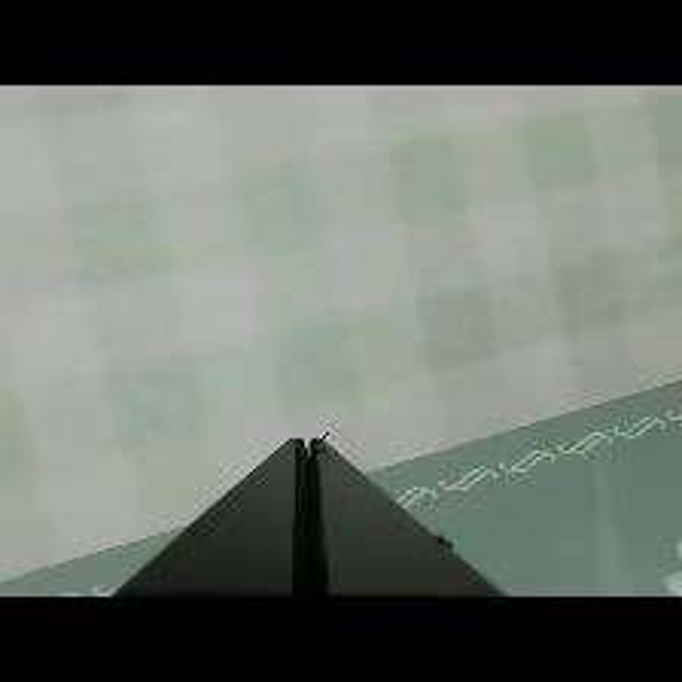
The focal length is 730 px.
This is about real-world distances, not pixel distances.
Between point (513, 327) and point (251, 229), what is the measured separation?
0.147 m

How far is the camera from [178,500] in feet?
1.136

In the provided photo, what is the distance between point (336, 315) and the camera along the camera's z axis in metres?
0.364

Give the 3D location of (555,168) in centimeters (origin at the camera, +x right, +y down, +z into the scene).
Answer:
(12.8, -9.9, 39.3)

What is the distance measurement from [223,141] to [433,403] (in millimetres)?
166

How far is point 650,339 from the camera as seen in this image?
40.7cm

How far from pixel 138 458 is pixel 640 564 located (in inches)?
10.94

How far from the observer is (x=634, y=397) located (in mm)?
405

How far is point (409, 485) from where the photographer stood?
373mm

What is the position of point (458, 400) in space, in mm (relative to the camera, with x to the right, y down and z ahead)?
(73, 25, 380)

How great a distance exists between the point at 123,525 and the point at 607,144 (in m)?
0.321

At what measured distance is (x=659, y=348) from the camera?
408mm

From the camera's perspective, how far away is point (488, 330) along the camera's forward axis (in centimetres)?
38.4

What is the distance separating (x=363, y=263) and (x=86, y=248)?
0.133 meters

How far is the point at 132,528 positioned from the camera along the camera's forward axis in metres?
0.341

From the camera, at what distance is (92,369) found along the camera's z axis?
33.6 centimetres

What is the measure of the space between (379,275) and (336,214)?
37 mm

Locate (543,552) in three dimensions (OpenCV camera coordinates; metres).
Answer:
(0.120, 0.107, 0.390)
